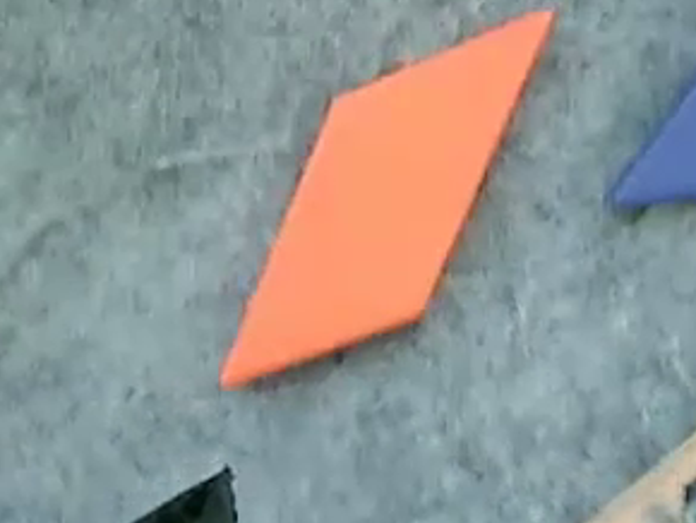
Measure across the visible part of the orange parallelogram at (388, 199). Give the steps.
Real span ≈ 2.5 cm
Endpoints: (306, 163), (460, 232)
Apparent span = √((460 - 306)² + (232 - 163)²) = 169 px
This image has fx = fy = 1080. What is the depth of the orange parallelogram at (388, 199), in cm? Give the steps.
Depth = focal length × real span / apparent span = 1080 × 2.5 / 169 = 16.0 cm
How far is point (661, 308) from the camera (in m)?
0.168
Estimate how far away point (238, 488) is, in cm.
18.4
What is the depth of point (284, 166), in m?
0.173
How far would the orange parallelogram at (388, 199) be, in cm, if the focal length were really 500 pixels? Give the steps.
Depth = focal length × real span / apparent span = 500 × 2.5 / 169 = 7.4 cm
